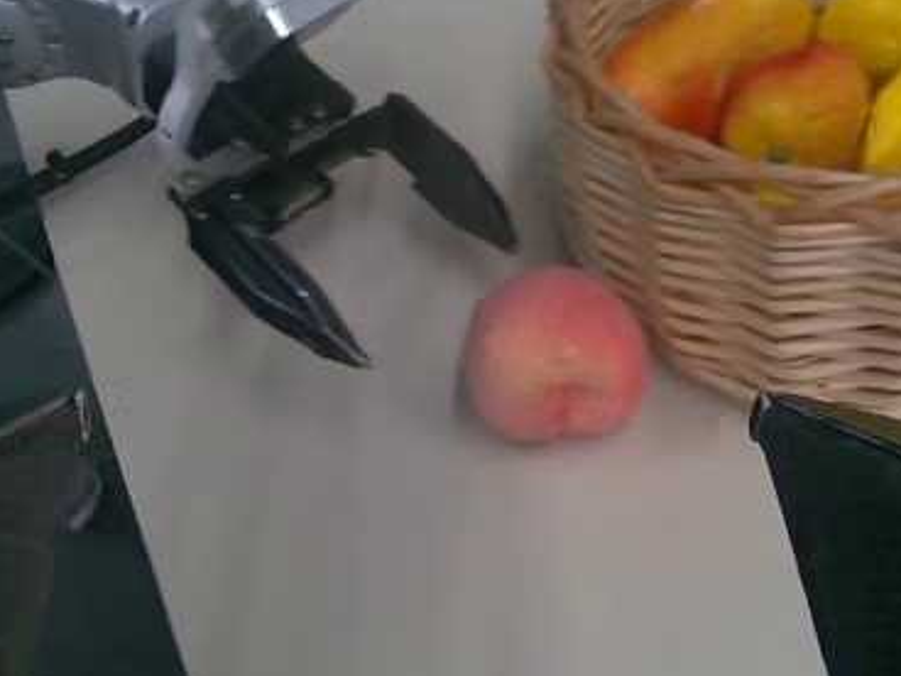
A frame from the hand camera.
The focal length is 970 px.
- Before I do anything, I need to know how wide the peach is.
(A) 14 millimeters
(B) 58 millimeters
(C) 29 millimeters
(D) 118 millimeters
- B
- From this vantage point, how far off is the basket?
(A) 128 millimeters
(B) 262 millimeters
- B
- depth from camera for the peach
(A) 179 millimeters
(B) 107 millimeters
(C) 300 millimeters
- C
